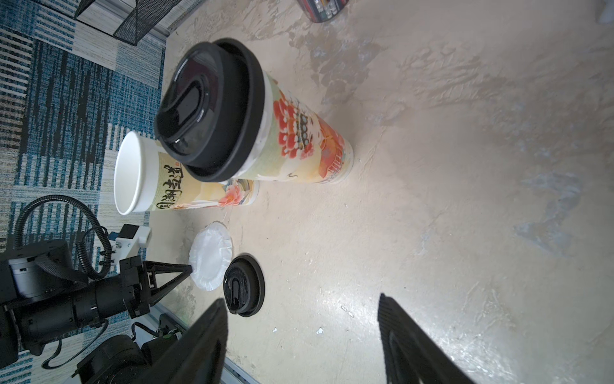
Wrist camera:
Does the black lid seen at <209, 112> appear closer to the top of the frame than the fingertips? yes
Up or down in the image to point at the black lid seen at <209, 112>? up
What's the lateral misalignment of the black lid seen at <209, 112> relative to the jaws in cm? left: 5.5
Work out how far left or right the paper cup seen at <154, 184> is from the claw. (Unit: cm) left: 16.4
